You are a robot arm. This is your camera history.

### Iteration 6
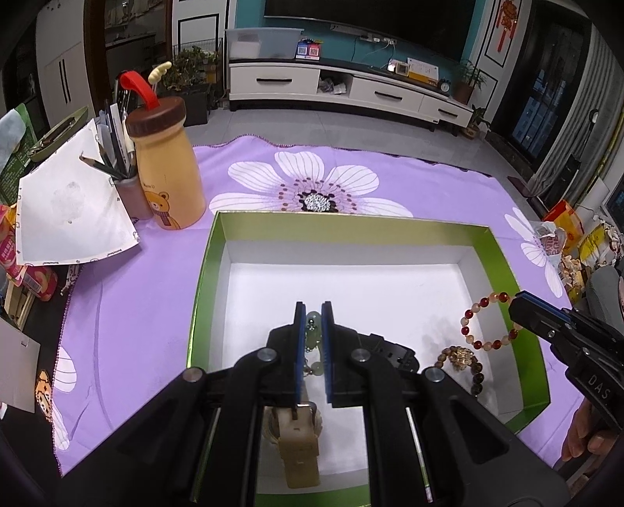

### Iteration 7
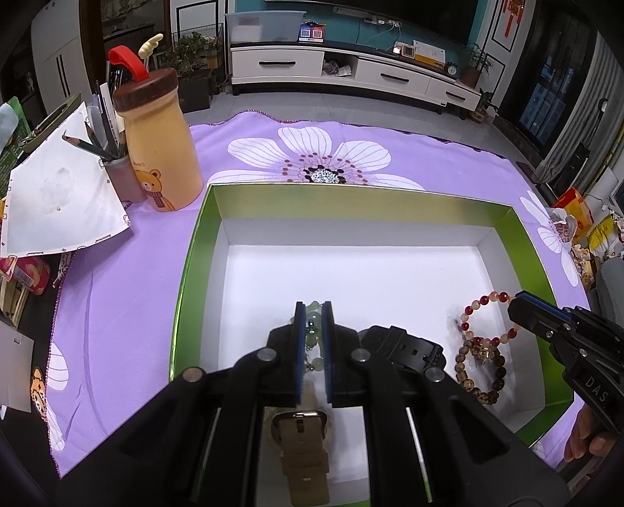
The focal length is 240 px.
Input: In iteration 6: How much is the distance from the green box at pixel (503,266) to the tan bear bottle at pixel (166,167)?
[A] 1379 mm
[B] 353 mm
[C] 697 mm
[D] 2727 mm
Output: B
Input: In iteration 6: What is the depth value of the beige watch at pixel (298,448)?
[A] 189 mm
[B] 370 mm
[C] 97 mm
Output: C
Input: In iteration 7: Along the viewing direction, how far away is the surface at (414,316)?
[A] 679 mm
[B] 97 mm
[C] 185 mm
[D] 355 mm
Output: C
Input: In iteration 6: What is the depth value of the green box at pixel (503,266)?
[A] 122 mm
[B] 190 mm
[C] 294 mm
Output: B
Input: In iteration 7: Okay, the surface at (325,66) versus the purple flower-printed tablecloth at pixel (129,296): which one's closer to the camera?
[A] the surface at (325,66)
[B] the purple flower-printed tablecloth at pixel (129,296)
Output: B
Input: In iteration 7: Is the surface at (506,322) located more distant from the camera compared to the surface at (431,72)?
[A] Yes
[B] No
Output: B
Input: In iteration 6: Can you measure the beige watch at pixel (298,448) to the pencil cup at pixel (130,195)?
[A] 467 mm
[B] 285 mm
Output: B
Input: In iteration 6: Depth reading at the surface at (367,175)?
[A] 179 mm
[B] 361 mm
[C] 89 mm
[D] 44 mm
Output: B
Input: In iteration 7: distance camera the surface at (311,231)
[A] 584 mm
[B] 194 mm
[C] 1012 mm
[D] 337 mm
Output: B
